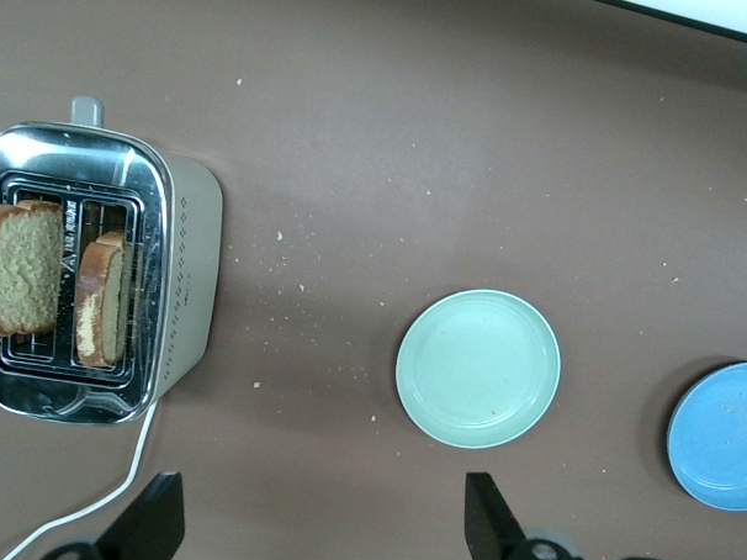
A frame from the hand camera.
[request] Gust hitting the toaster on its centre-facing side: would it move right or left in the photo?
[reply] left
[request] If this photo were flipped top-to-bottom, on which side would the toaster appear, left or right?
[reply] left
